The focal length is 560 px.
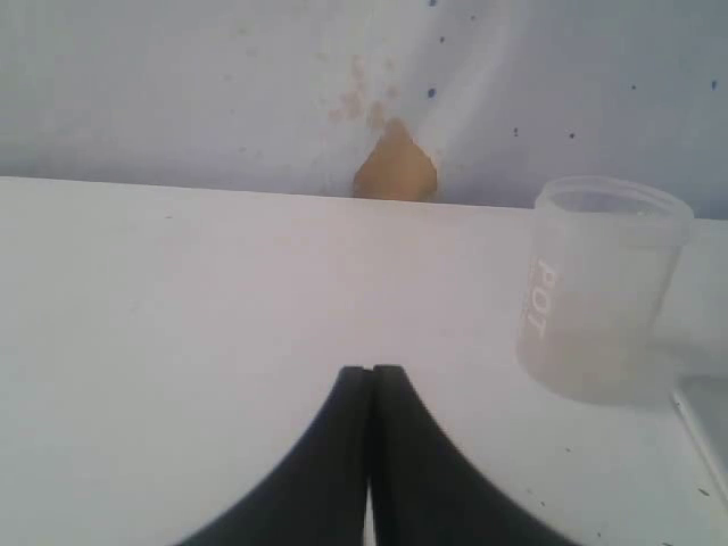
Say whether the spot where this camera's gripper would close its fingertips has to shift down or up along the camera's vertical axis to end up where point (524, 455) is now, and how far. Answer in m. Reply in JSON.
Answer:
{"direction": "down", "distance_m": 0.094}

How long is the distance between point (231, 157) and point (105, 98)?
0.15 metres

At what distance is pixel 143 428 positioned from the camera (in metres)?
0.35

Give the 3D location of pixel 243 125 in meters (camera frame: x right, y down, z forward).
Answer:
(-0.141, -0.146, 0.670)

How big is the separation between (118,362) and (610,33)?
562 mm

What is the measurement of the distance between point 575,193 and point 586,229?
58 mm

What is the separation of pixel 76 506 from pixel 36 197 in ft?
1.40

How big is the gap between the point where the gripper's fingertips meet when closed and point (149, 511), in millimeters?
241

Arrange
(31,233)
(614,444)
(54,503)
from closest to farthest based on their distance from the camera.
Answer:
(54,503)
(614,444)
(31,233)

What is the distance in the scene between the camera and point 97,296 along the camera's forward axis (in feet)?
1.53

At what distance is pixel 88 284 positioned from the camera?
1.573 feet

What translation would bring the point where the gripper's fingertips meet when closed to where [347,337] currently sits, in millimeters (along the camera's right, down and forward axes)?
(-13, 37, 312)

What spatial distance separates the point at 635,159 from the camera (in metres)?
0.67

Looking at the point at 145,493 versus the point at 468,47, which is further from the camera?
the point at 468,47

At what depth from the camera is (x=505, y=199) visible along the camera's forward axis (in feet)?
2.35

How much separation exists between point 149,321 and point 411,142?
37.1cm

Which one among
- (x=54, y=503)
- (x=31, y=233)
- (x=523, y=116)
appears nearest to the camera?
(x=54, y=503)

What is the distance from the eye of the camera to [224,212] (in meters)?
0.62

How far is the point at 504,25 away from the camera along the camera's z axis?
591mm

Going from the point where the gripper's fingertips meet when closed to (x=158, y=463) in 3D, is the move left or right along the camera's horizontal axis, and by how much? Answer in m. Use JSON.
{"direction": "left", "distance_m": 0.119}

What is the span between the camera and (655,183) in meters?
0.69

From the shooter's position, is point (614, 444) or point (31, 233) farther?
point (31, 233)

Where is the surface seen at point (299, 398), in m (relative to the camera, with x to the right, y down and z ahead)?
(-0.041, 0.100, 0.371)

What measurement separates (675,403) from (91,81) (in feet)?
2.15

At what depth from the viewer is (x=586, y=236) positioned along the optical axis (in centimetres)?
34.5

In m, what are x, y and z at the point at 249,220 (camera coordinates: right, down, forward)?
(-0.122, -0.030, 0.608)

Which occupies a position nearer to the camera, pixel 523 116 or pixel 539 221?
pixel 539 221
